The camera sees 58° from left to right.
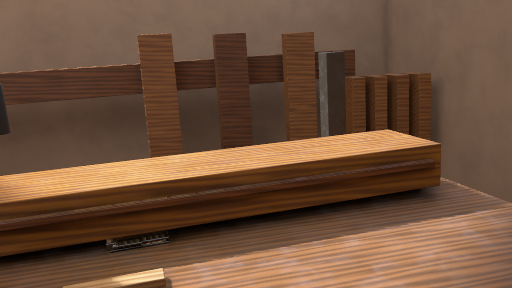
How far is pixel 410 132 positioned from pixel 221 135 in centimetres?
86.3

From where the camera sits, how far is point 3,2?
1.89 m

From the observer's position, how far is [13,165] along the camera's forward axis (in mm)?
2013

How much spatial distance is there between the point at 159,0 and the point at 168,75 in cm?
45.8

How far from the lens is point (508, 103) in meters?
1.69

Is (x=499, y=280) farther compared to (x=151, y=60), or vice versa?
(x=151, y=60)

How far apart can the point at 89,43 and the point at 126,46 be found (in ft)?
0.51

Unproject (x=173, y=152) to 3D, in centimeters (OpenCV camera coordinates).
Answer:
(-33.7, 3.5, 187.2)

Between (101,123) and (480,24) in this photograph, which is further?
(101,123)

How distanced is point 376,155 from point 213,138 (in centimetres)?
141.5

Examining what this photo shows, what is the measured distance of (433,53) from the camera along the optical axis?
6.784 ft

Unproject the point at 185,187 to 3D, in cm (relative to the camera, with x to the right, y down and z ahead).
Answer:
(-12.4, 7.6, 80.4)

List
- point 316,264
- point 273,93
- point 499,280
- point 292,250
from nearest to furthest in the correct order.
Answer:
point 499,280, point 316,264, point 292,250, point 273,93

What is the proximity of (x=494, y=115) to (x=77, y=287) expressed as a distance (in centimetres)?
165.3

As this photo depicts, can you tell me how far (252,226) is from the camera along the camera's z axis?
853 mm

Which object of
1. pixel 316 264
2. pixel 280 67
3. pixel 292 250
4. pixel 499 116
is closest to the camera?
pixel 316 264

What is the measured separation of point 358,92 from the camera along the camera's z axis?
2.01m

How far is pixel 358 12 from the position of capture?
7.668 feet

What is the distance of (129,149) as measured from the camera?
2.14 meters

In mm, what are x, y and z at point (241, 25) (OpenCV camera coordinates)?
(-69, -565, 2183)

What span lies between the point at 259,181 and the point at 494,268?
0.40m

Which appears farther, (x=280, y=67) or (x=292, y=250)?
(x=280, y=67)

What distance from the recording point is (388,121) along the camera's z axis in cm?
208.6
